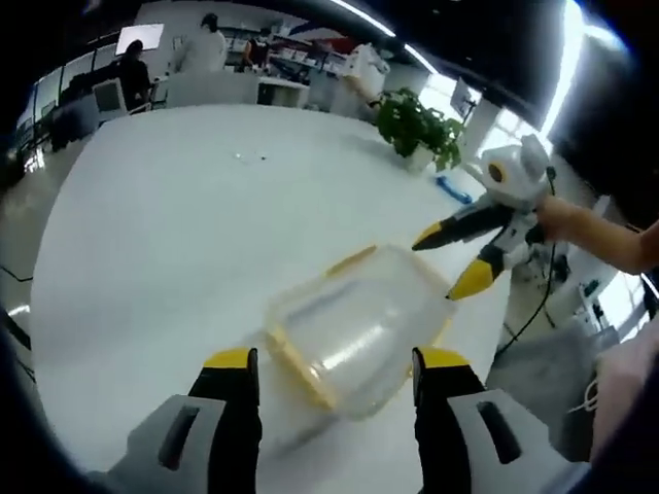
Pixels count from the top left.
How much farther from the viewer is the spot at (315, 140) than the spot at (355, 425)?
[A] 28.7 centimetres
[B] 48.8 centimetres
[B]
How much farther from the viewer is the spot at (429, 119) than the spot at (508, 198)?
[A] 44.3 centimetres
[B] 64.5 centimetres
[A]
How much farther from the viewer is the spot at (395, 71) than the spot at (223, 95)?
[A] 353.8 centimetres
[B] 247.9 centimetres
[A]
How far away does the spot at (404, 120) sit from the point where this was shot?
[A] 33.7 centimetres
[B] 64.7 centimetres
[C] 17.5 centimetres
[B]
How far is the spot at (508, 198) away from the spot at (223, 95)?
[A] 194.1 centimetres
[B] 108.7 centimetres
[B]
